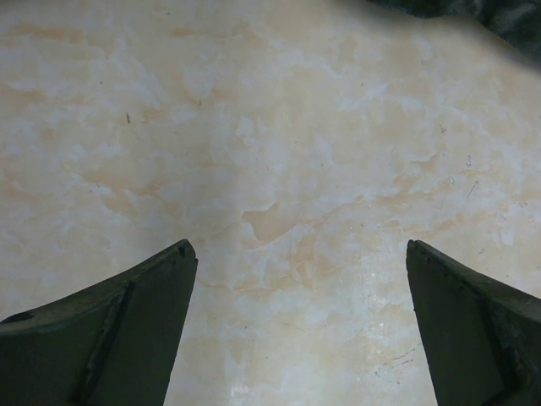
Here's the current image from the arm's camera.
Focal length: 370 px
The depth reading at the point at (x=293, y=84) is 305 millimeters.
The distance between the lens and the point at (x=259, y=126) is 299 millimeters.
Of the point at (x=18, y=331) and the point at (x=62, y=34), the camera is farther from the point at (x=62, y=34).
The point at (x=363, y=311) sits 293 millimeters from the camera.
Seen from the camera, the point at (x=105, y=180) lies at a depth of 284 millimeters.
